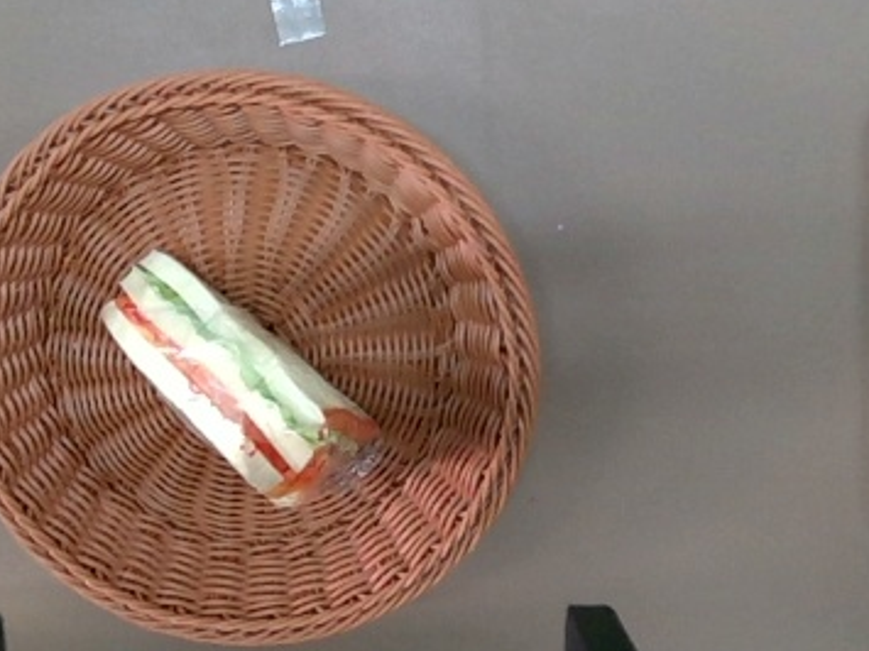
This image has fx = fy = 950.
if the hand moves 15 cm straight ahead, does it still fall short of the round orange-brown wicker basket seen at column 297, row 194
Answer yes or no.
Yes
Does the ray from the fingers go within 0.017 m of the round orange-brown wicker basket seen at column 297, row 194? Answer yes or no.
No
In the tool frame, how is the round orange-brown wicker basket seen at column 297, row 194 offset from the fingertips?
Left by 1.3 cm / up by 3.8 cm / forward by 34.3 cm
